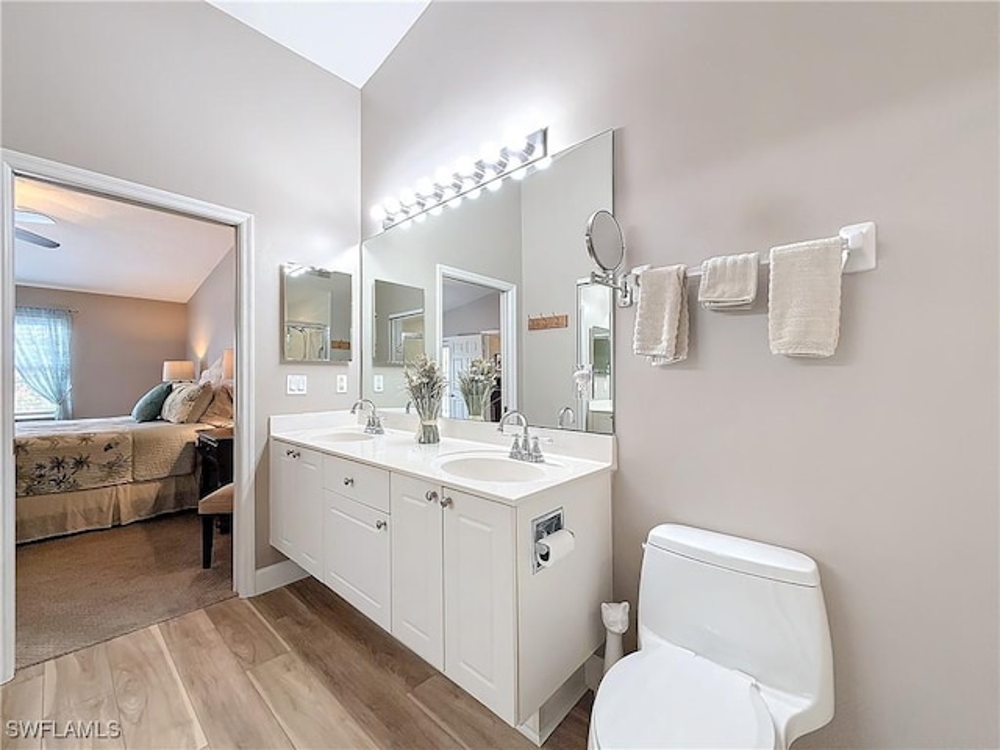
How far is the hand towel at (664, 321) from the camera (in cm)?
137.6
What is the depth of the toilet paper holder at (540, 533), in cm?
124.7
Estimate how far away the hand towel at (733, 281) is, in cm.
123.3
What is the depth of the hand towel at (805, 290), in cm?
110.4
